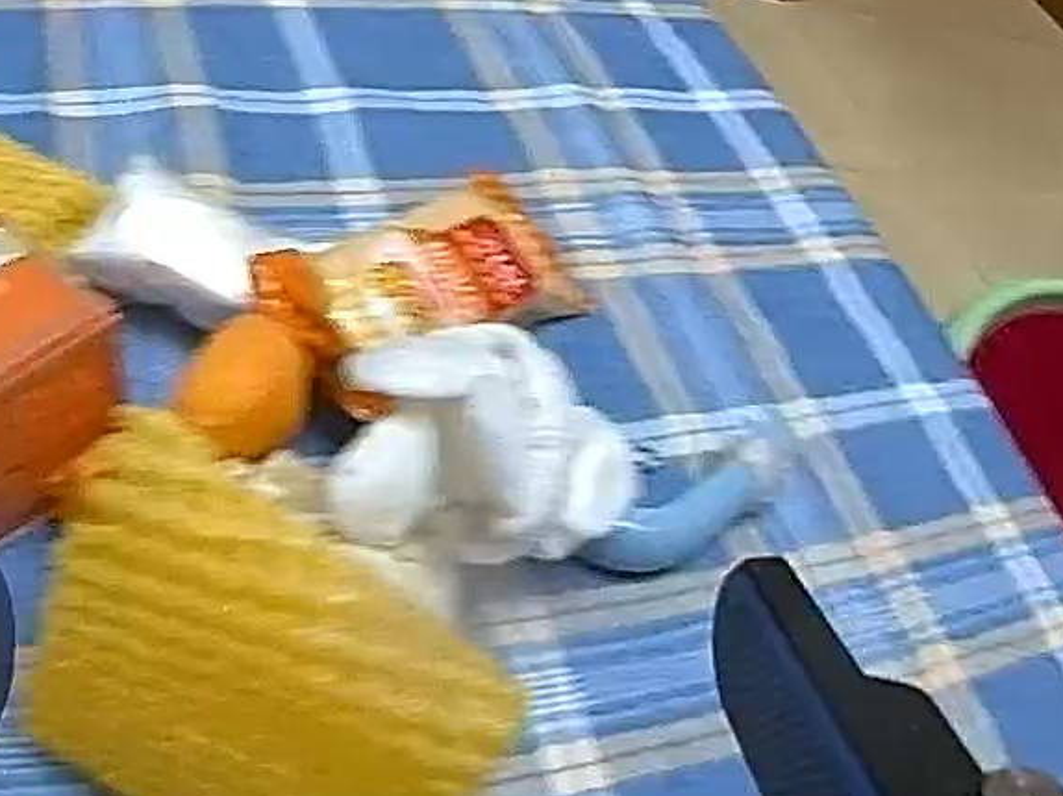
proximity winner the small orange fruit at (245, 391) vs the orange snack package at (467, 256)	the small orange fruit
